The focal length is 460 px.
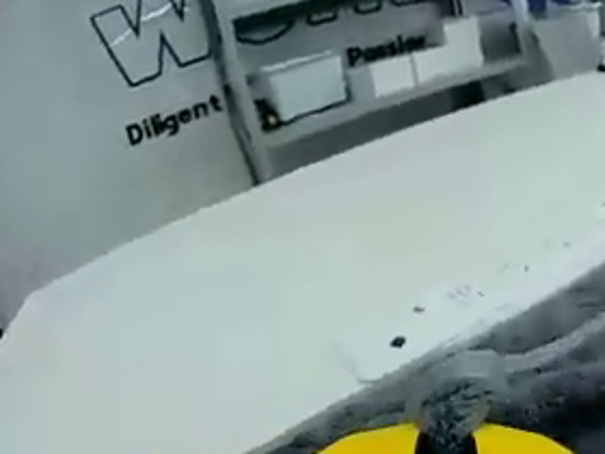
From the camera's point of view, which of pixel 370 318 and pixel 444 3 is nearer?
pixel 370 318

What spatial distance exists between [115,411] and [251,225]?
13.79 inches

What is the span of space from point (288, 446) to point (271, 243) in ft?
1.08

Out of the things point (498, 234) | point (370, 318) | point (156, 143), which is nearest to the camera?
point (370, 318)

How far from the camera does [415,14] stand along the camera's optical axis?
8.436 feet

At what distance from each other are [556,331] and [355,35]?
257.9 cm

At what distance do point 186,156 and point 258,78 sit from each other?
586mm

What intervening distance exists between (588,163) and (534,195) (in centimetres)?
9.9

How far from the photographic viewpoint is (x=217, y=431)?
0.854 feet

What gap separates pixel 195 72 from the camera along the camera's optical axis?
2.33m

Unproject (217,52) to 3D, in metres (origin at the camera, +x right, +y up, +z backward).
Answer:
(-0.501, 0.907, -2.325)

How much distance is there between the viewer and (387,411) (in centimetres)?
20.8

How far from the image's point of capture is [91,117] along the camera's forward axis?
220.7 cm

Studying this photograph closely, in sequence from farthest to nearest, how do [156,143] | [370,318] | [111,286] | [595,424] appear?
[156,143], [111,286], [370,318], [595,424]

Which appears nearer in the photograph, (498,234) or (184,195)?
(498,234)

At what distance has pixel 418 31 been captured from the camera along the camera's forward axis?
8.534 feet

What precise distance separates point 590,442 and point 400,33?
2.78 m

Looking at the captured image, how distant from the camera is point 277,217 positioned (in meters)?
0.62

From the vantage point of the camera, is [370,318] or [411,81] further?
[411,81]

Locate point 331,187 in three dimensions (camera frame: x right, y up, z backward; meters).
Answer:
(0.042, 0.058, -0.667)

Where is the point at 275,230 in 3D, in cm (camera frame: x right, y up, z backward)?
(-3.4, -0.4, -56.8)

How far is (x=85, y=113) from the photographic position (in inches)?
86.16

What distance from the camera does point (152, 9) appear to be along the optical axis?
7.176 ft
